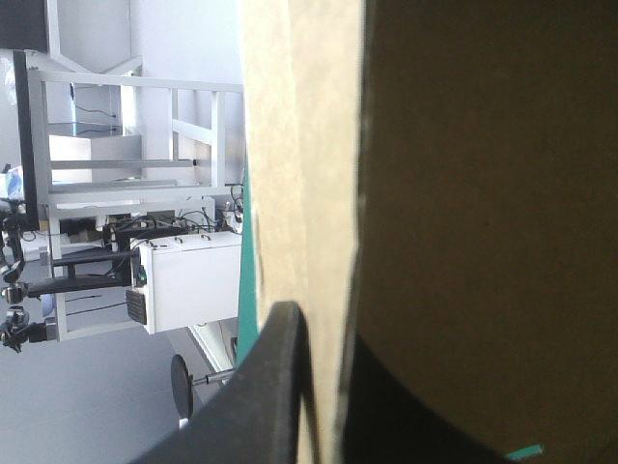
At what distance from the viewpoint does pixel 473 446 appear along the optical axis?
0.199 ft

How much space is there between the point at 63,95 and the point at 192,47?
1319 mm

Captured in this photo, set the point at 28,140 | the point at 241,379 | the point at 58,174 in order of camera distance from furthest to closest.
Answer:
the point at 58,174 → the point at 28,140 → the point at 241,379

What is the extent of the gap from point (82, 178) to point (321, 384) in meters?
3.619

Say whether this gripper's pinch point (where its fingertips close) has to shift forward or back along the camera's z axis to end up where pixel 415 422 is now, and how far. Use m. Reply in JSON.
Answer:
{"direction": "back", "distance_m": 0.053}

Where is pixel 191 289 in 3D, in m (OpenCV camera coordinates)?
(-0.561, 0.401, 2.357)

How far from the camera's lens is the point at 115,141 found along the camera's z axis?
368.4 cm

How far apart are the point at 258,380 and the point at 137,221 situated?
2880mm

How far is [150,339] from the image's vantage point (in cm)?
364.7

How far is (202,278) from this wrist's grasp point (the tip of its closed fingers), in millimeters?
2329

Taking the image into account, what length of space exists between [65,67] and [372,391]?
330.1 centimetres

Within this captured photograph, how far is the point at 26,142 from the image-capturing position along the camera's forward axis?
89.98 inches

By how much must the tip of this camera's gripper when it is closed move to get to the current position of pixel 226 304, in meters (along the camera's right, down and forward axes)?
(-0.409, 0.468, 2.343)

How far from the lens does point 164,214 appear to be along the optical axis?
2.851m

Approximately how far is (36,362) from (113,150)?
62.20 inches

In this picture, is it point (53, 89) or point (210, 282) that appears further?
point (53, 89)

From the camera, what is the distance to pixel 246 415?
0.070m

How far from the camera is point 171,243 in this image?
2.338 m

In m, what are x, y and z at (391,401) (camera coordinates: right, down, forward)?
(0.013, 0.029, 0.073)

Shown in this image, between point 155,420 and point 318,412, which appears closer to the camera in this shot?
point 318,412

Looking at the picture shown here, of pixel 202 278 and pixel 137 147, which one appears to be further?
pixel 137 147

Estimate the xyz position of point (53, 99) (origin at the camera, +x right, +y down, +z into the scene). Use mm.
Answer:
(-1899, -823, 3638)

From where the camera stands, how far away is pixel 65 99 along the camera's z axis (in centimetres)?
368.4

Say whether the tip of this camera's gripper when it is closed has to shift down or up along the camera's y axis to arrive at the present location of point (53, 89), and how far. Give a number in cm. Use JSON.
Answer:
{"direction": "up", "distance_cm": 92.5}

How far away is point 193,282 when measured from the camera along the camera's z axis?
235.1cm

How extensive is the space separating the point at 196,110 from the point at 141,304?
1373 mm

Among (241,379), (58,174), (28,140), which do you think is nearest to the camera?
(241,379)
